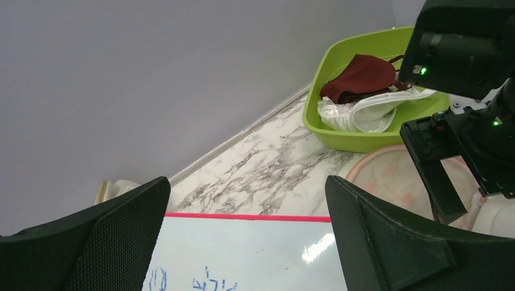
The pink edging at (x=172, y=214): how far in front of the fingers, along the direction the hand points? 8.1 cm.
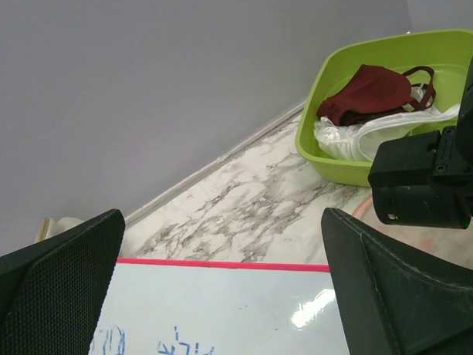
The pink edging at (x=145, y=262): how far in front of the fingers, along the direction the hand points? 8.0 cm.
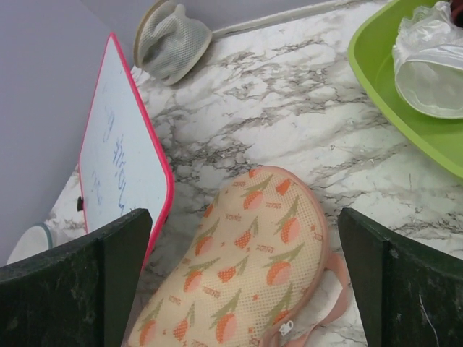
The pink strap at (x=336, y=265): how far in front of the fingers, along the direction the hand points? 6.2 cm.
